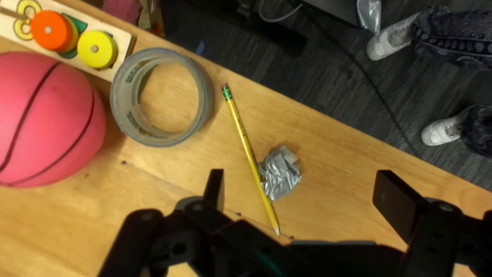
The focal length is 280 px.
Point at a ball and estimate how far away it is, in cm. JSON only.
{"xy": [52, 109], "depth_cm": 21.7}
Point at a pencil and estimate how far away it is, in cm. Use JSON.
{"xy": [231, 104], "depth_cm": 30.1}
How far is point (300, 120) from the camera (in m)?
0.308
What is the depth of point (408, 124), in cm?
117.8
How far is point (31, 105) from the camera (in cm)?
20.9
